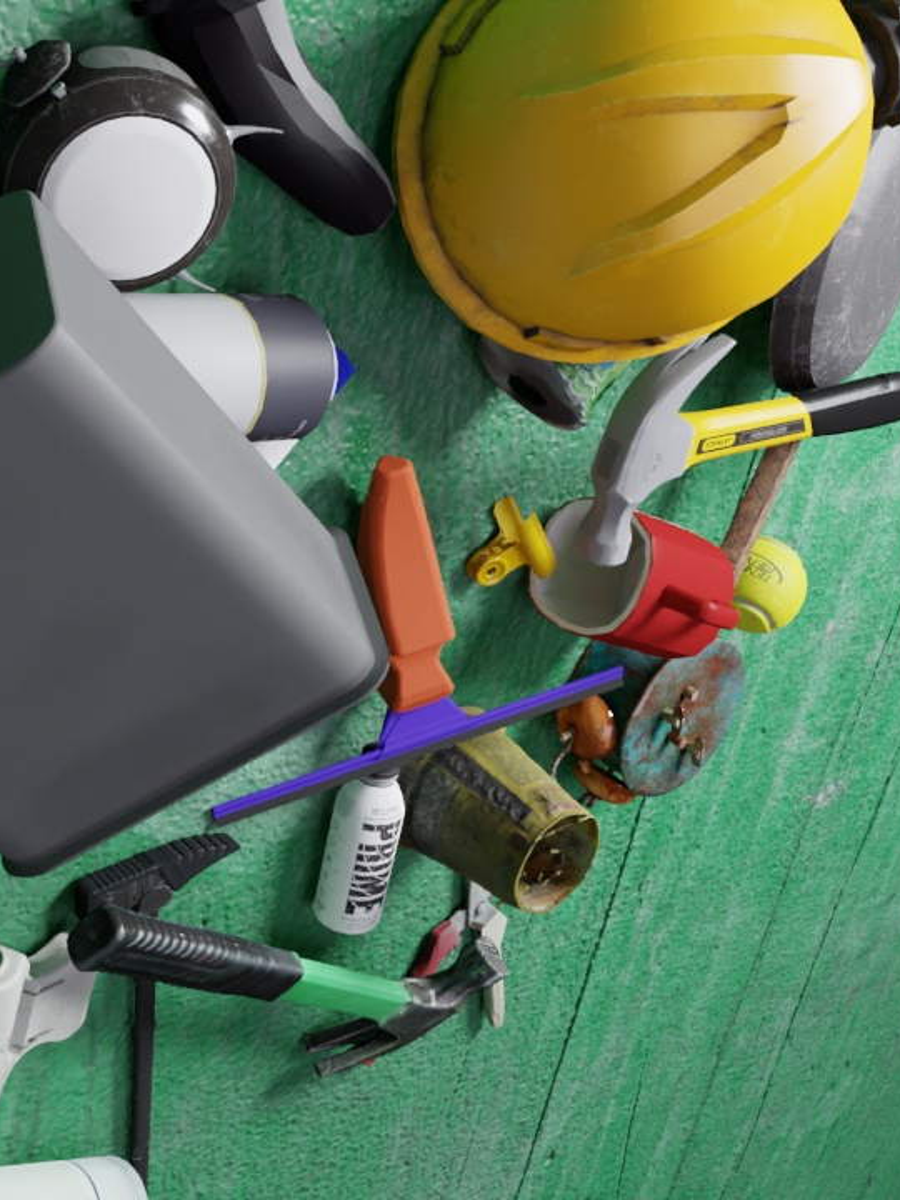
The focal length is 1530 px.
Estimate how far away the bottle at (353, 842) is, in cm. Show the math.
Edge pixels: (379, 772), (345, 936)
Actual span across the view ≈ 9.7 cm
Apparent span = √((379 − 345)² + (936 − 772)²) = 167 px
Distance = focal length × actual span ÷ apparent span = 1530 × 9.7 ÷ 167 = 88.9 cm
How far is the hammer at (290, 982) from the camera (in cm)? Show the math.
Edge pixels: (67, 946), (502, 980)
Actual span across the view ≈ 24.6 cm
Apparent span = √((502 − 67)² + (980 − 946)²) = 436 px
Distance = focal length × actual span ÷ apparent span = 1530 × 24.6 ÷ 436 = 86.3 cm
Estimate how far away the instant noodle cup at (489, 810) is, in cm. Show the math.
Edge pixels: (422, 758), (566, 898)
Actual span across the view ≈ 12.0 cm
Apparent span = √((566 − 422)² + (898 − 758)²) = 201 px
Distance = focal length × actual span ÷ apparent span = 1530 × 12.0 ÷ 201 = 91.3 cm
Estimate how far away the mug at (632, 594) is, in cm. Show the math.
Edge pixels: (544, 531), (735, 587)
Actual span across the view ≈ 11.8 cm
Apparent span = √((735 − 544)² + (587 − 531)²) = 199 px
Distance = focal length × actual span ÷ apparent span = 1530 × 11.8 ÷ 199 = 90.7 cm
